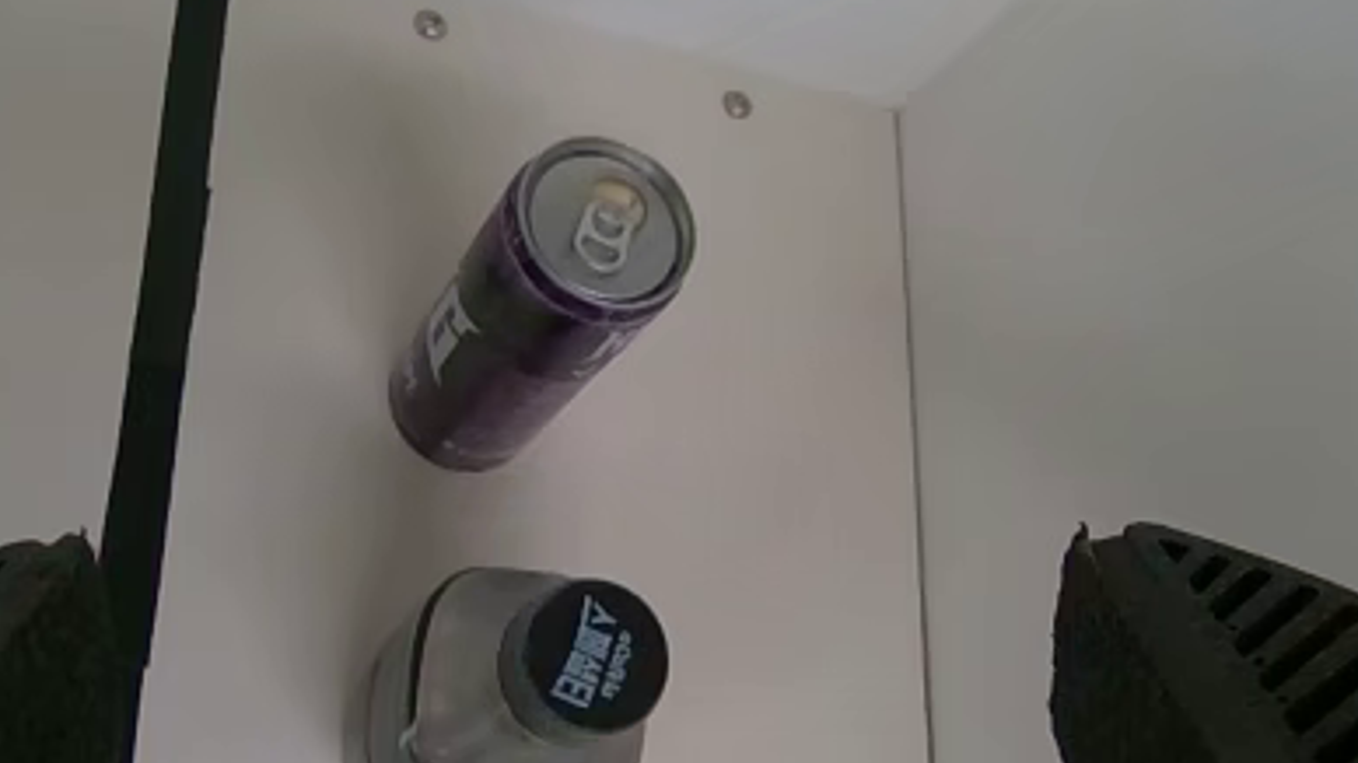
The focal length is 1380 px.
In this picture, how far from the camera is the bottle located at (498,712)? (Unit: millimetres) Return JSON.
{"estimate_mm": 350}
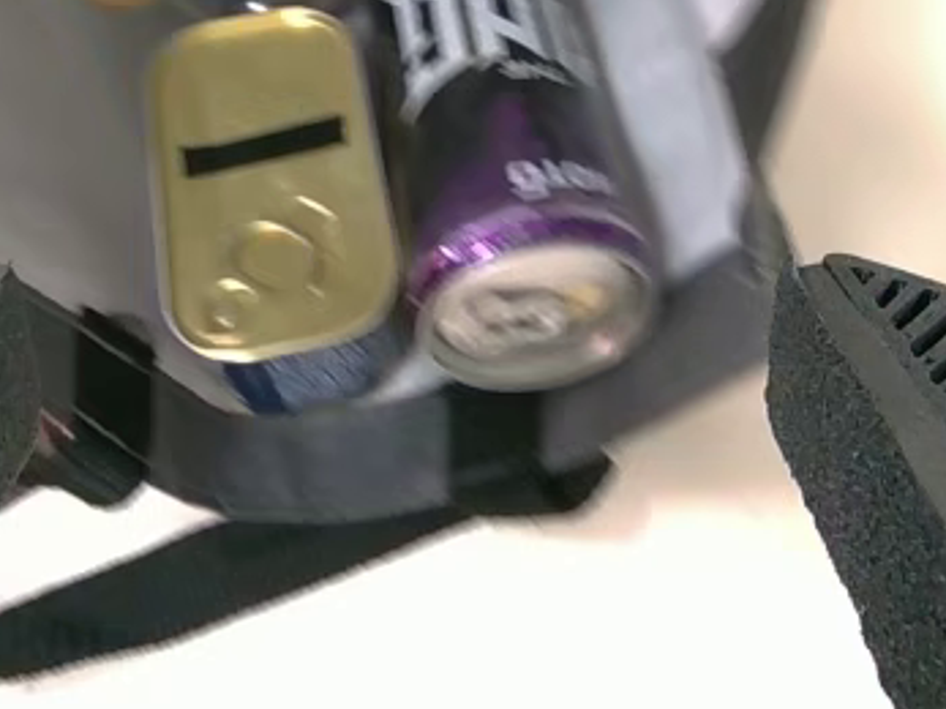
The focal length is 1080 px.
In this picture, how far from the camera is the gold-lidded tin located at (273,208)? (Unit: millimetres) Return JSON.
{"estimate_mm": 266}
